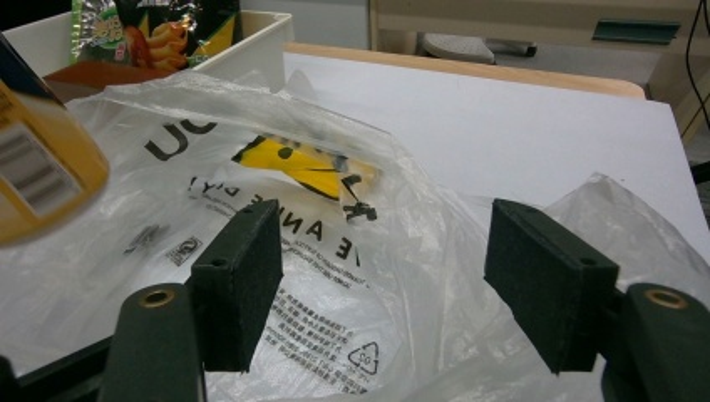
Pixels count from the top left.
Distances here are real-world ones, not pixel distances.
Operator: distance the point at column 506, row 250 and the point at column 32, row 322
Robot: roughly 25.3 centimeters
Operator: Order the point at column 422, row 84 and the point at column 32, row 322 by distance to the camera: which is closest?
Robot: the point at column 32, row 322
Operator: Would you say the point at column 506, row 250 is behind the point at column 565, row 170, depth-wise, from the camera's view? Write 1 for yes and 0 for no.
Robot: 0
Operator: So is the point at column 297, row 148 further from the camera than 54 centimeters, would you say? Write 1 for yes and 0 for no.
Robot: 0
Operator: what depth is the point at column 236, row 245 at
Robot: roughly 7.5 centimeters
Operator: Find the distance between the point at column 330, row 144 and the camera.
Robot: roughly 21.3 centimeters
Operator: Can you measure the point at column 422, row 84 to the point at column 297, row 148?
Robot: roughly 23.2 centimeters
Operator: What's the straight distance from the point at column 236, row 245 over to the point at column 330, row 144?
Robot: roughly 14.4 centimeters
